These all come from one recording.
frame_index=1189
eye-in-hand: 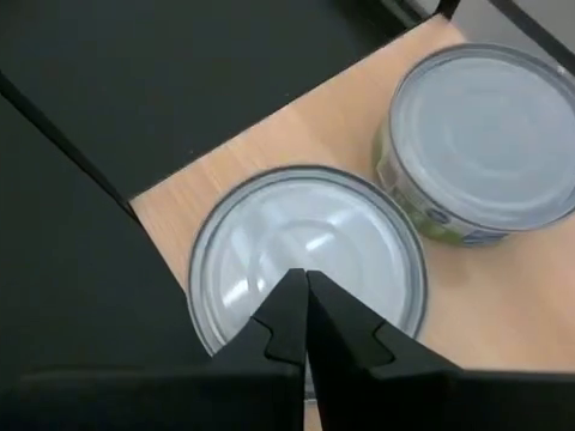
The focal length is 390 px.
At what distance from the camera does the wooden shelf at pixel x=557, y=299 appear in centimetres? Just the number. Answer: 17.2
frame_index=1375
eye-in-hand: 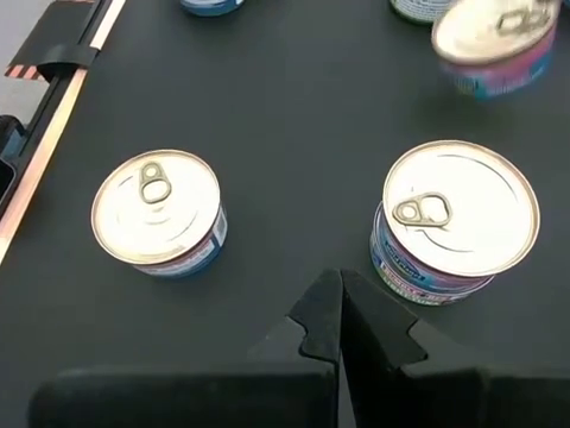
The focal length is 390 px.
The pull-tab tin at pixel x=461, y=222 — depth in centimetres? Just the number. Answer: 20.8
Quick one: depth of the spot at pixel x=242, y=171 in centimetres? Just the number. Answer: 31.7
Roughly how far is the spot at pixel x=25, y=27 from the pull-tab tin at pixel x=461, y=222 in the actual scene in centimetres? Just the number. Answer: 209.5
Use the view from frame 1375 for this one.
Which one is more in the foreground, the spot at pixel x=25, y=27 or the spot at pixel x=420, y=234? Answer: spot at pixel x=420, y=234
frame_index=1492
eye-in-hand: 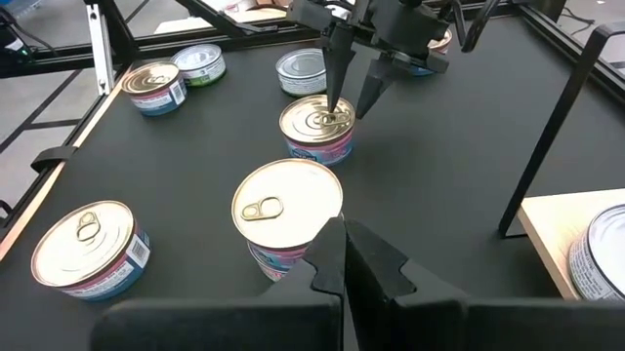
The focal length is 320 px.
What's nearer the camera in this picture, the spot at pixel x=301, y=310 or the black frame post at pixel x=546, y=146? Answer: spot at pixel x=301, y=310
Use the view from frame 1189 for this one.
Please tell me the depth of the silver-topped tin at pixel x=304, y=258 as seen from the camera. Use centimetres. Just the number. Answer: 14.2
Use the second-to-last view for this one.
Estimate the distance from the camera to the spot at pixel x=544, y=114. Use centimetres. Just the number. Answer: 32.2
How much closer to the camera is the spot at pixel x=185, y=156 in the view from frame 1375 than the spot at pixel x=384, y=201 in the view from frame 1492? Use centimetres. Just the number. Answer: 4.8
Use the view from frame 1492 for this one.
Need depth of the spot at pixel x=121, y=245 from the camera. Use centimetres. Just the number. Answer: 27.0
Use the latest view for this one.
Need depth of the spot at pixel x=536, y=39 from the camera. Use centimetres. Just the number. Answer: 50.3
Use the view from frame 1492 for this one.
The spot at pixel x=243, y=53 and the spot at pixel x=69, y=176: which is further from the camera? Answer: spot at pixel x=243, y=53
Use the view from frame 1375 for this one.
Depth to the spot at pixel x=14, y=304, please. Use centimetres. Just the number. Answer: 28.2
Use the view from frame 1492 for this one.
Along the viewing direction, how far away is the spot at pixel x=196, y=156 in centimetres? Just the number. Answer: 40.1
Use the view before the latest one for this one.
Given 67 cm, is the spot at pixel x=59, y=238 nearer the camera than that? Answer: Yes.
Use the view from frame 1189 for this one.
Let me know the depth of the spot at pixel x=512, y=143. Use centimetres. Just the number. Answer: 15.9
